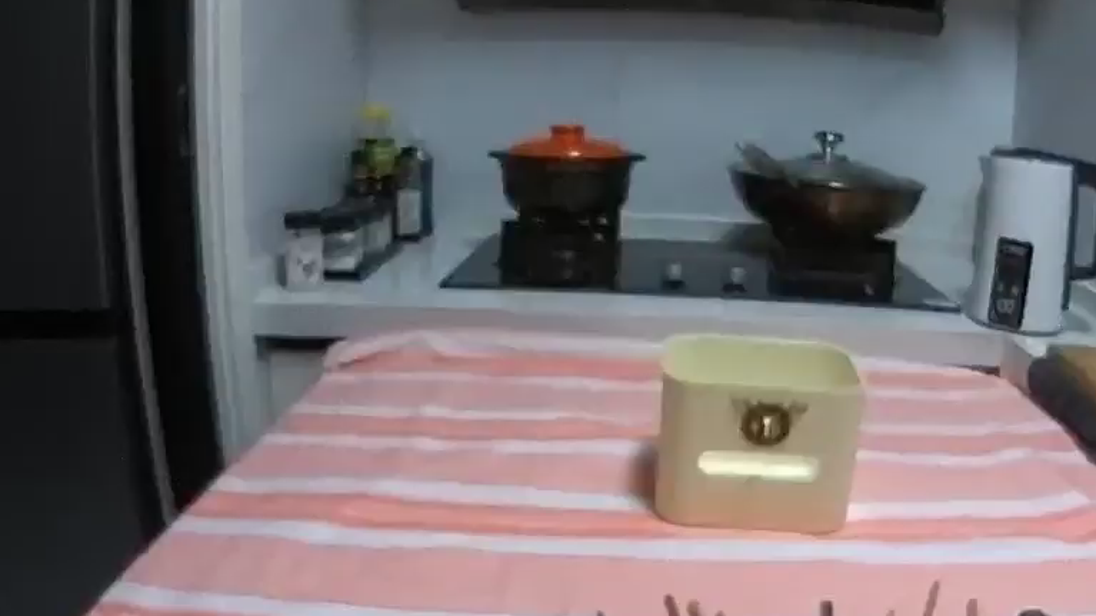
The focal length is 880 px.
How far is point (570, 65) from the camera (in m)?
1.590
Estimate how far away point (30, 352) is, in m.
1.159
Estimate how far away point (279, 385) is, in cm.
122.1
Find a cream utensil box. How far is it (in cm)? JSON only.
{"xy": [762, 419], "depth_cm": 67.9}
